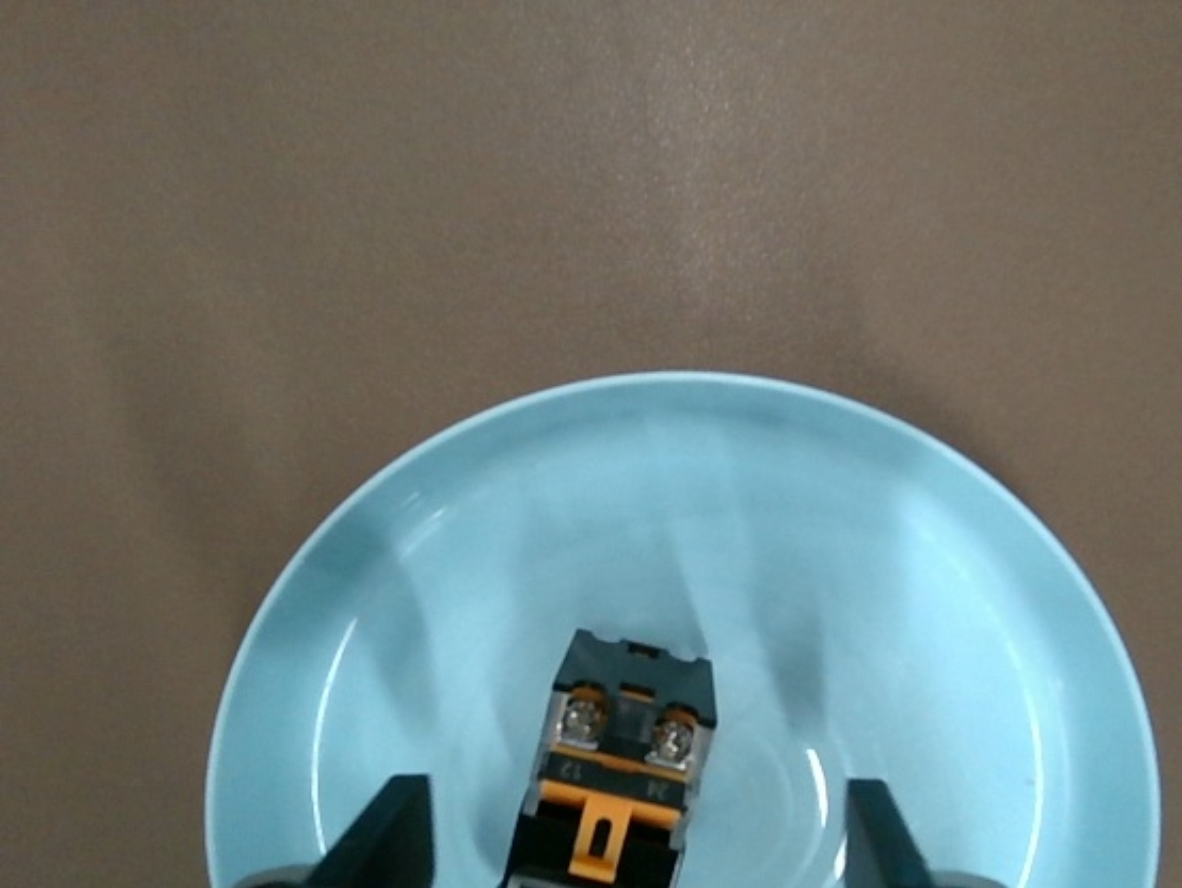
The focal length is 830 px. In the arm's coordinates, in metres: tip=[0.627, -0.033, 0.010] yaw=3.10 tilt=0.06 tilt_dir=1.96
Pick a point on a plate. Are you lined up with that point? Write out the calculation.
Plate: at (897, 558)
Where the gripper would land: (637, 834)
Gap right in the picture ≈ 0.053 m
Gap up in the picture ≈ 0.053 m
Picture right, in the arm's axes = (cos(yaw), sin(yaw)) = (cos(3.10), sin(3.10)) = (-0.999, 0.042)
Picture up, in the arm's axes = (-sin(yaw), cos(yaw)) = (-0.042, -0.999)
Move = gap right × picture right + gap up × picture up = 0.053 × (-0.999, 0.042) + 0.053 × (-0.042, -0.999) = (-0.055, -0.051) m
New position = tip + move = (0.627, -0.033) + (-0.055, -0.051) = (0.572, -0.084) m
Distance to move = √((-0.055)² + (-0.051)²) = 0.075 m
Lined up (within 0.02 m)? 0.075 ≥ 0.02, so no
